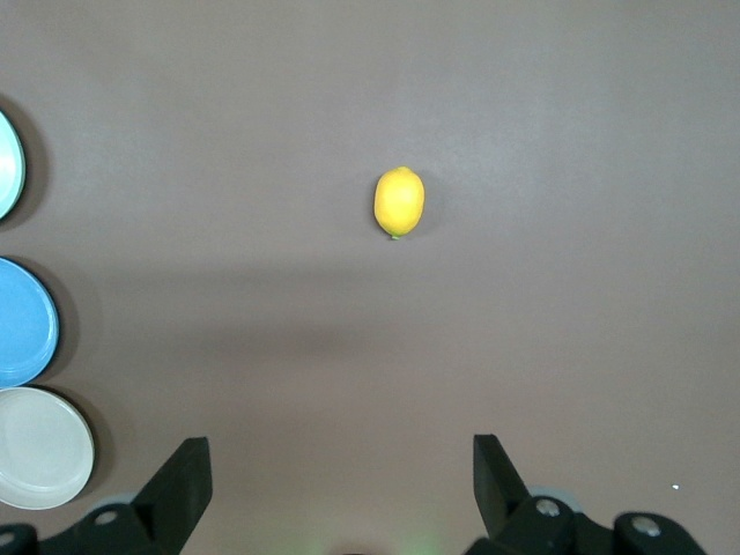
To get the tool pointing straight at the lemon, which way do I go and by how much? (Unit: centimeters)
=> 4.7 cm to the right, 11.9 cm up.
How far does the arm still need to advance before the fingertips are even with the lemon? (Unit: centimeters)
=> About 40.1 cm.
